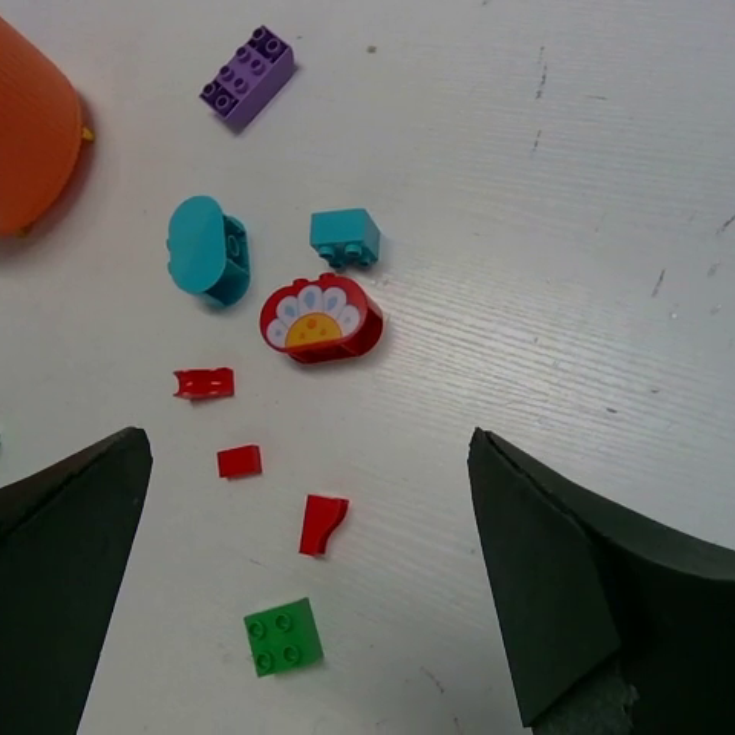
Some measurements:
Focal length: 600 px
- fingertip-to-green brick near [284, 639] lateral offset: Left by 2.0 centimeters
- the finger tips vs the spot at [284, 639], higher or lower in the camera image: Higher
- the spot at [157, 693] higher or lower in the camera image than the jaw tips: Lower
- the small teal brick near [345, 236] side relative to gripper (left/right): Right
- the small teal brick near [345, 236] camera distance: 32.9 centimeters
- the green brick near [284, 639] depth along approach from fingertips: 0.9 centimeters
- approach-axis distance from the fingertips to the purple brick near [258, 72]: 31.2 centimeters
